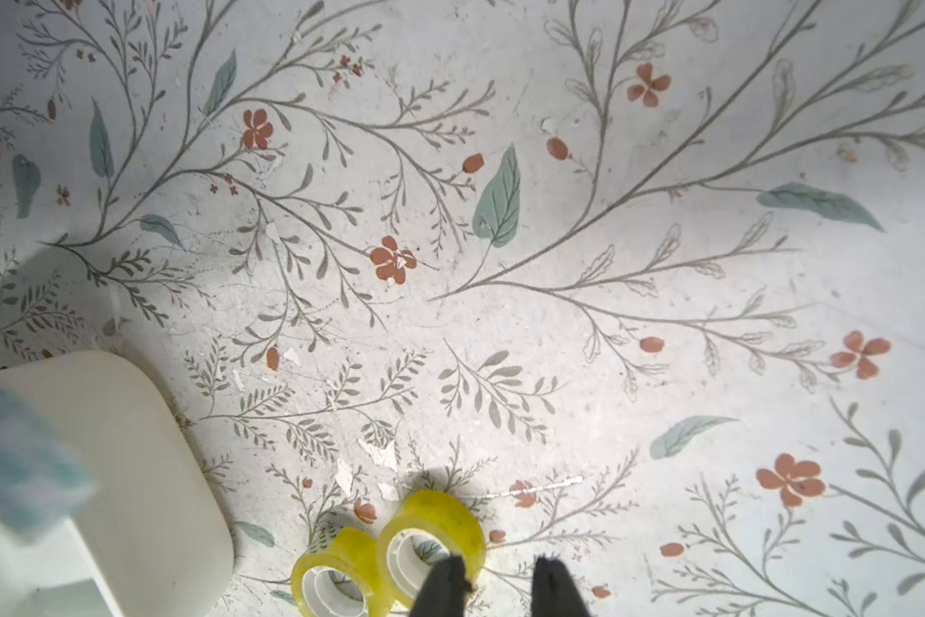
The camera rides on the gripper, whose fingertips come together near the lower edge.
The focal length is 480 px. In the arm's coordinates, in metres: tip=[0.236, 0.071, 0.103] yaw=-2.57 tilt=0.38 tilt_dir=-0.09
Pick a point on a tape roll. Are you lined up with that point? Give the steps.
Tape roll: pixel (434, 526)
Spot straight below the gripper: (582, 392)
Error right in the picture: about -0.057 m
Error up in the picture: about -0.057 m
Picture right, in the arm's axes = (cos(yaw), sin(yaw)) = (cos(-2.57), sin(-2.57)) = (-0.841, -0.541)
Picture up, in the arm's axes = (-sin(yaw), cos(yaw)) = (0.541, -0.841)
Move = error right * picture right + error up * picture up = -0.057 * (-0.841, -0.541) + (-0.057) * (0.541, -0.841) = (0.017, 0.079) m
Target = tip + move = (0.236, 0.071) + (0.017, 0.079) = (0.253, 0.150) m
Length of the move = sqrt(0.017^2 + 0.079^2) = 0.081 m
Lined up (within 0.02 m)? 0.081 >= 0.02, so no
